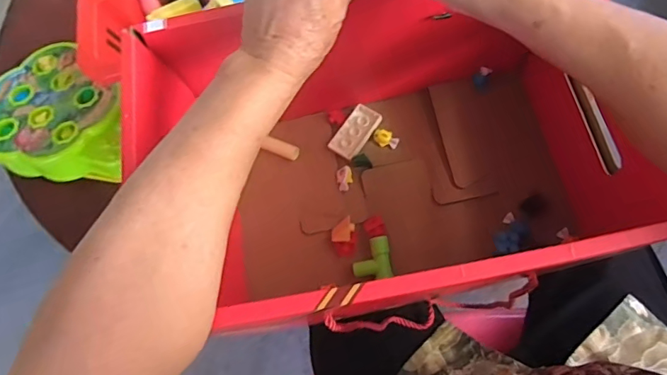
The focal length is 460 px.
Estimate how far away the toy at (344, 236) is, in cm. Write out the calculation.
Edge pixels: (346, 216), (347, 256)
True size: about 4.2 cm
Size in the image = sqrt((347 - 346)^2 + (256 - 216)^2) = 40 px
Depth = focal length * true size / size in the image = 460 * 4.2 / 40 = 48.3 cm
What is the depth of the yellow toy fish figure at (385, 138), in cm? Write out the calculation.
Edge pixels: (372, 134), (398, 144)
True size: about 3.1 cm
Size in the image = sqrt((398 - 372)^2 + (144 - 134)^2) = 28 px
Depth = focal length * true size / size in the image = 460 * 3.1 / 28 = 50.9 cm
